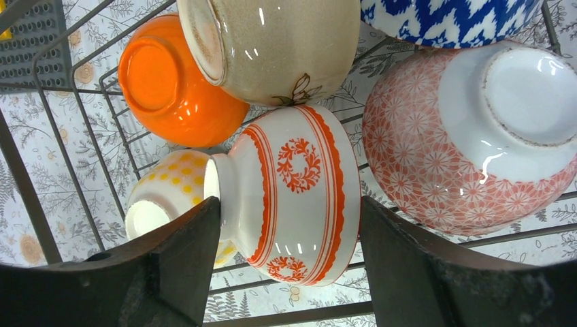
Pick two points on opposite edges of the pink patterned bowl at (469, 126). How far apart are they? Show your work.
Real span ≈ 9.5 cm
Edge pixels: (469, 49), (469, 234)
Apparent span = 234 - 49 = 185 px
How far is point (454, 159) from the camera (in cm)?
13.3
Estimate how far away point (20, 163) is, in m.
0.23
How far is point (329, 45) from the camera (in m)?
0.15
